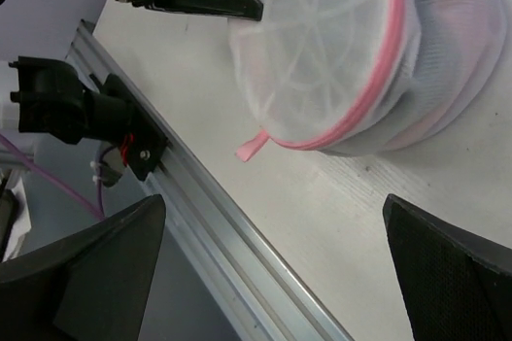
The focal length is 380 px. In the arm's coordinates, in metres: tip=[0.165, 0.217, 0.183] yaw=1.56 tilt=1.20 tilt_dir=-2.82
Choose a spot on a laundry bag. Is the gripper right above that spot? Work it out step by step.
Laundry bag: pixel (378, 39)
Going straight down, the gripper lands at: (424, 206)
Gap right in the picture: about 0.024 m (as if seen from straight overhead; perspective puts the point's pixel left of the landing spot)
Gap up in the picture: about 0.076 m
Picture right, in the arm's axes = (cos(yaw), sin(yaw)) = (cos(1.56), sin(1.56)) = (0.011, 1.000)
Picture up, in the arm's axes = (-sin(yaw), cos(yaw)) = (-1.000, 0.011)
Move = gap right * picture right + gap up * picture up = 0.024 * (0.011, 1.000) + 0.076 * (-1.000, 0.011) = (-0.076, 0.025) m
Target = tip + move = (0.165, 0.217) + (-0.076, 0.025) = (0.089, 0.242) m
Distance to move = sqrt((-0.076)^2 + 0.025^2) = 0.080 m
Lined up (within 0.02 m)? 0.080 >= 0.02, so no
